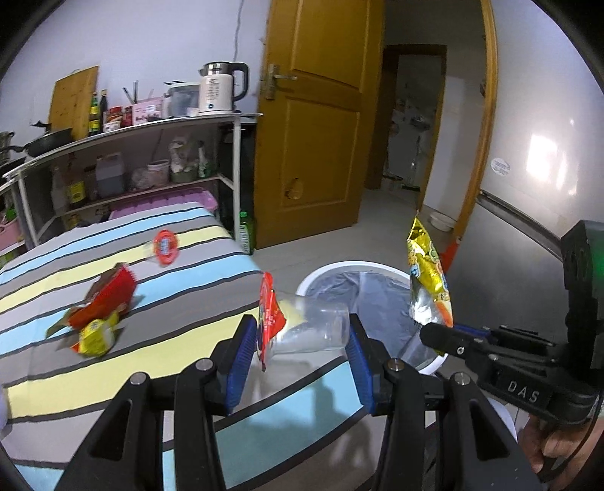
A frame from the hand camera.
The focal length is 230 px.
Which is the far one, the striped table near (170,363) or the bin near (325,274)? bin
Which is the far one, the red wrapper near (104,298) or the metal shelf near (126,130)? metal shelf
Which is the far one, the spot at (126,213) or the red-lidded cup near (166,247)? spot at (126,213)
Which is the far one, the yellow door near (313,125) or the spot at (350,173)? spot at (350,173)
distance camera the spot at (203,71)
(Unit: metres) 0.638
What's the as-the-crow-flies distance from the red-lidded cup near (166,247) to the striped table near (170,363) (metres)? 0.166
